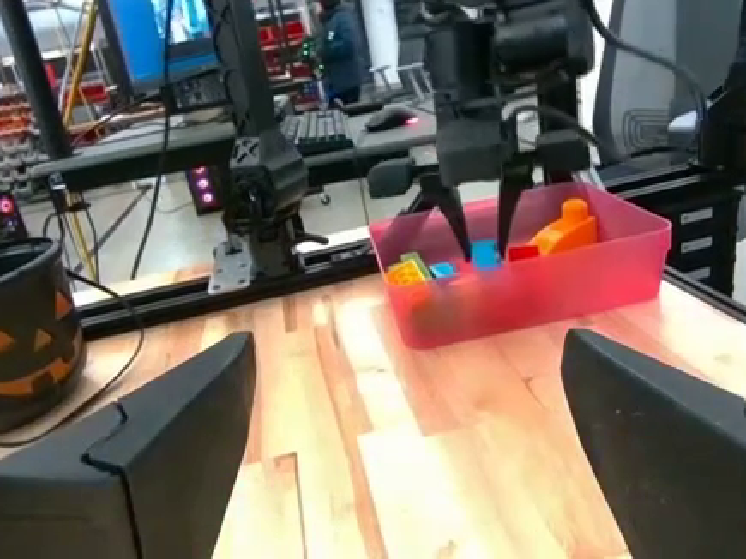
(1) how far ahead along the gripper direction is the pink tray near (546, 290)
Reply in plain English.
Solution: Close to 339 mm.
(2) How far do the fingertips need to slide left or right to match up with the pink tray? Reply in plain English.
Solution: Best guess: 146 mm right.
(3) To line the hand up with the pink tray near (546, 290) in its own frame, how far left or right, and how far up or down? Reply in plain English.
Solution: Go 146 mm right and 135 mm down.
